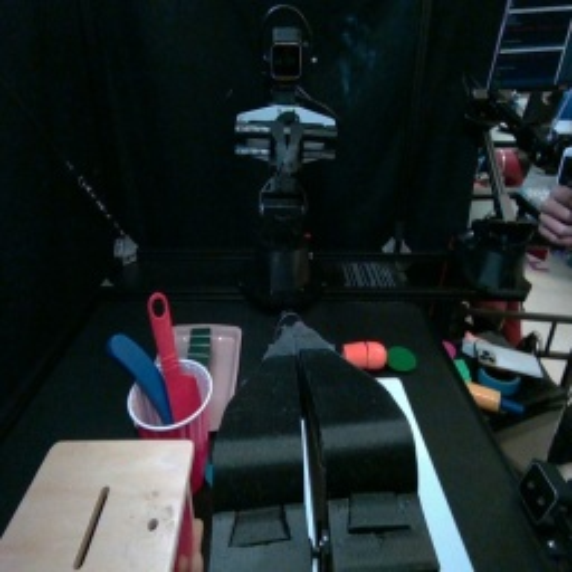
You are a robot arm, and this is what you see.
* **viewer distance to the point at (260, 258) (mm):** 741
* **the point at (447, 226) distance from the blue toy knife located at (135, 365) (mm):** 796
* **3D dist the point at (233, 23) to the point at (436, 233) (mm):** 625
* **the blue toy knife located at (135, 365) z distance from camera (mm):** 386
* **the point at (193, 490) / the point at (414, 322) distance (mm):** 483
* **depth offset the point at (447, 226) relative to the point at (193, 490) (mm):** 480
